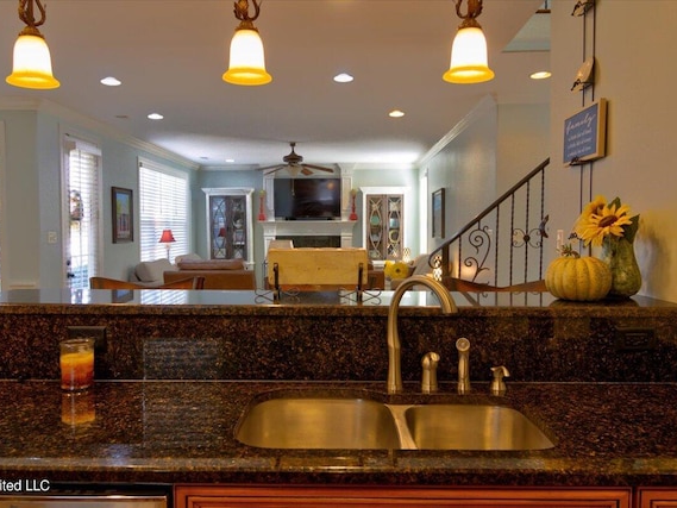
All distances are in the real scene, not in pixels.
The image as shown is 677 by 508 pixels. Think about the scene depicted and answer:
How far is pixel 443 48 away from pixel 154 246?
223 inches

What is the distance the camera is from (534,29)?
3562mm

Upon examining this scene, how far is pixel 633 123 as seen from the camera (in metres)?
1.64

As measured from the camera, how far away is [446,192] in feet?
22.3

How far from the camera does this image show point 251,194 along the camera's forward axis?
9.67 m

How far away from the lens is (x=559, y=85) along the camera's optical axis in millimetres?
2300

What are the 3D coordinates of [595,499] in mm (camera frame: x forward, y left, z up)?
(901, -460, -439)

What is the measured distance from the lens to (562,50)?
2.27m

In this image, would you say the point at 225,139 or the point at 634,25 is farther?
the point at 225,139

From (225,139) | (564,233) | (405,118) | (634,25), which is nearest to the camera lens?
(634,25)

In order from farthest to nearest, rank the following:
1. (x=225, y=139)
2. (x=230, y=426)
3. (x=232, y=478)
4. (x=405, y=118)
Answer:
(x=225, y=139) → (x=405, y=118) → (x=230, y=426) → (x=232, y=478)

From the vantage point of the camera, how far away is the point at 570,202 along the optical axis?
2212mm

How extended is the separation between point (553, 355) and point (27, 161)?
504 centimetres

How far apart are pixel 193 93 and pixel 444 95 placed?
7.54ft

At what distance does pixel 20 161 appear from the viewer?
471 cm

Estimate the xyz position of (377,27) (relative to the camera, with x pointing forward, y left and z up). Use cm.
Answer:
(305, -24, 139)

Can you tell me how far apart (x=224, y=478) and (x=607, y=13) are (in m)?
1.98

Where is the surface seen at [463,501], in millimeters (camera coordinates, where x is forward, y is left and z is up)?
(912, -228, -452)

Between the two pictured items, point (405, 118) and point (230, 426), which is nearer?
point (230, 426)

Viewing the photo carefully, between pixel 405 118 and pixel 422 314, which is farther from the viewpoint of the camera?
pixel 405 118

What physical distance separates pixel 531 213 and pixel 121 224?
493cm

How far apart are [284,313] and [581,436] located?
757 millimetres

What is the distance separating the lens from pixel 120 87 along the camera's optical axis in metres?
4.27
